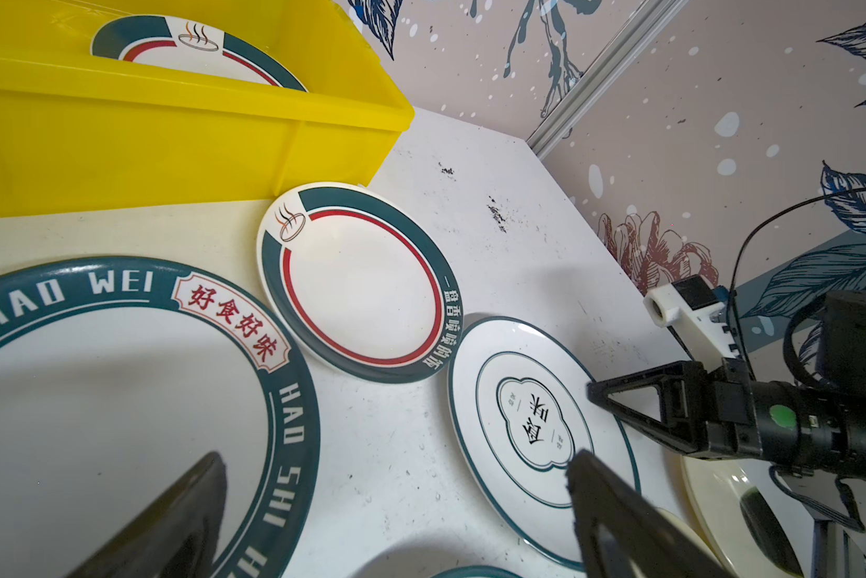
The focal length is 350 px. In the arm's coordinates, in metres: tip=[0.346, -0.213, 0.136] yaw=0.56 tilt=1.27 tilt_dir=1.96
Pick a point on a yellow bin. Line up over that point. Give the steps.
Yellow bin: at (34, 126)
Spot straight below the gripper: (278, 538)
Error right in the picture ≈ -0.157 m
Error up in the picture ≈ 0.129 m
Picture right, in the arm's axes = (cos(yaw), sin(yaw)) = (cos(0.56), sin(0.56)) = (0.847, 0.531)
Picture up, in the arm's axes = (-sin(yaw), cos(yaw)) = (-0.531, 0.847)
Move = error right × picture right + error up × picture up = -0.157 × (0.847, 0.531) + 0.129 × (-0.531, 0.847) = (-0.201, 0.026) m
New position = tip + move = (0.346, -0.213) + (-0.201, 0.026) = (0.145, -0.187) m
Distance to move = √((-0.201)² + 0.026²) = 0.203 m
Lined up before the move (within 0.02 m)? 0.203 ≥ 0.02, so no
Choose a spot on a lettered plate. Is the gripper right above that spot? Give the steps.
Lettered plate: at (152, 39)
Spot straight below the gripper: (278, 538)
Error right in the picture ≈ -0.185 m
Error up in the picture ≈ 0.315 m
Picture right, in the arm's axes = (cos(yaw), sin(yaw)) = (cos(0.56), sin(0.56)) = (0.847, 0.531)
Picture up, in the arm's axes = (-sin(yaw), cos(yaw)) = (-0.531, 0.847)
Move = error right × picture right + error up × picture up = -0.185 × (0.847, 0.531) + 0.315 × (-0.531, 0.847) = (-0.324, 0.169) m
New position = tip + move = (0.346, -0.213) + (-0.324, 0.169) = (0.022, -0.044) m
Distance to move = √((-0.324)² + 0.169²) = 0.365 m
Lined up (within 0.02 m)? 0.365 ≥ 0.02, so no
